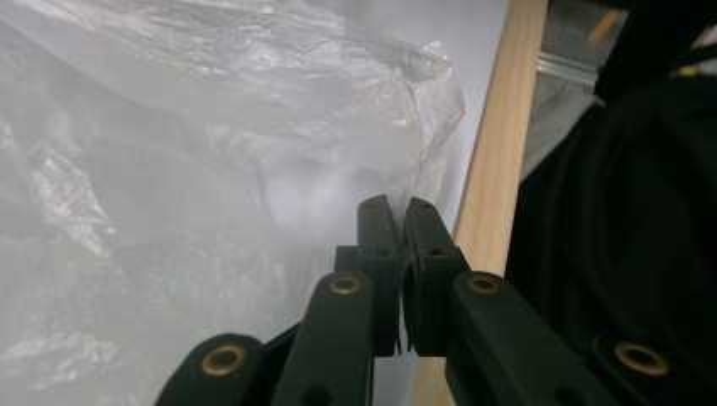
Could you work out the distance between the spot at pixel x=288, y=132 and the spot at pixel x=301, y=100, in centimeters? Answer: roughly 1.7 cm
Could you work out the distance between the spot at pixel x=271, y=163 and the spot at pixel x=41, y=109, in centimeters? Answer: roughly 11.4 cm
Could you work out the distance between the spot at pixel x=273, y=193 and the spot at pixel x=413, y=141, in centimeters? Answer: roughly 6.8 cm
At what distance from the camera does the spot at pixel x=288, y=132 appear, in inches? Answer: roughly 6.8 in
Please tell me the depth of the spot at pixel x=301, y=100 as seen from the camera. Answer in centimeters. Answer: roughly 17.4 cm
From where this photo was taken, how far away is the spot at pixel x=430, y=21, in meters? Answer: roughly 0.202 m
